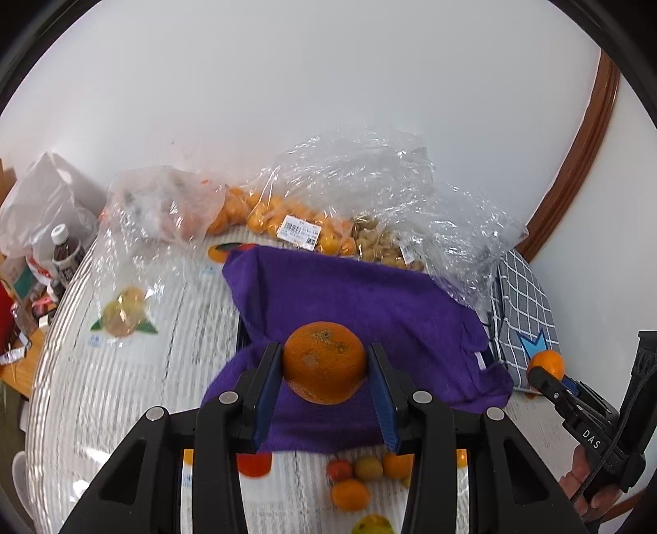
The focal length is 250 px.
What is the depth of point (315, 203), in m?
0.371
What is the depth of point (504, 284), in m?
0.377
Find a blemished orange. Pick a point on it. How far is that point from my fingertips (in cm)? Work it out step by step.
Where the fingertips would meet: at (324, 351), depth ≈ 13.1 cm
Blemished orange: at (325, 362), depth ≈ 10.4 cm
Ahead = object depth - fingertip depth = 10.4 - 13.1 = -2.7 cm
Right of the fingertips ≈ 0.0 cm
Down from the fingertips ≈ -0.2 cm
Total distance = √(ahead² + right² + down²) = √((-2.7)² + 0.0² + (-0.2)²) = 2.7 cm
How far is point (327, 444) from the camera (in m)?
0.186
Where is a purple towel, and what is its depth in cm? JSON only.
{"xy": [430, 336], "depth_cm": 31.9}
